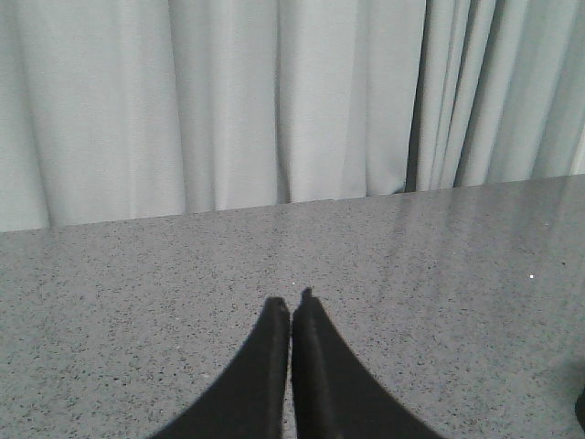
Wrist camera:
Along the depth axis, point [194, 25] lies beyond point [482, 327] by 11.1 cm.
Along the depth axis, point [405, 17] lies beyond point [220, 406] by 59.6 cm.
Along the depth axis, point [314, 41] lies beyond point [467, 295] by 11.3 cm.
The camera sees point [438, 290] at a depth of 47.7 cm.
